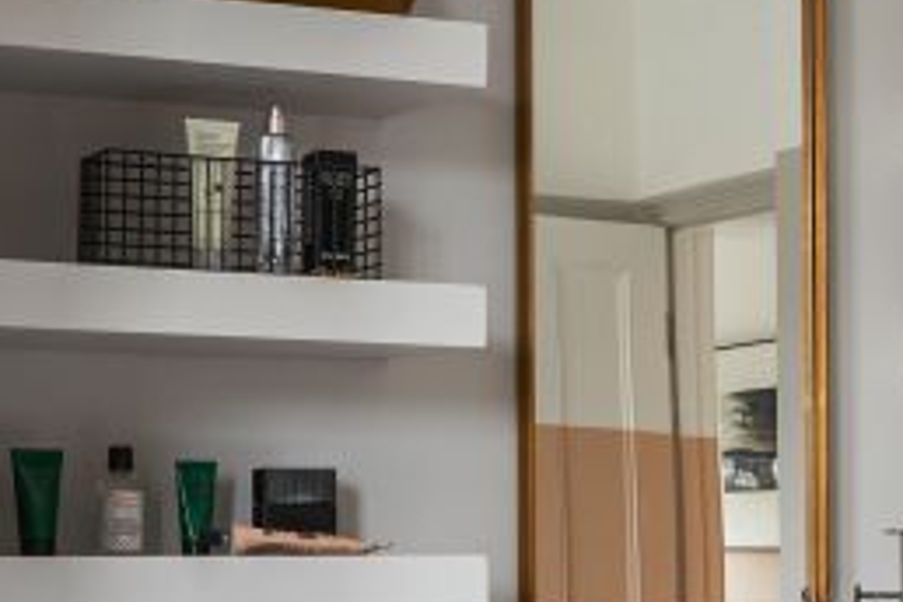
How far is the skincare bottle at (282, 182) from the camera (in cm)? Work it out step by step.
Endpoints: (277, 106), (280, 276)
Physical size ≈ 16.9 cm
Size in pixels = √((280 - 277)² + (276 - 106)²) = 170 px
Focal length ≈ 2930 px
Distance from the camera = focal length · physical size / size in pixels = 2930 · 16.9 / 170 = 291.3 cm
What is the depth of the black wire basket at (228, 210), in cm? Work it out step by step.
Endpoints: (76, 200), (382, 213)
Physical size ≈ 30.4 cm
Size in pixels = √((382 - 76)² + (213 - 200)²) = 306 px
Distance from the camera = focal length · physical size / size in pixels = 2930 · 30.4 / 306 = 291.1 cm
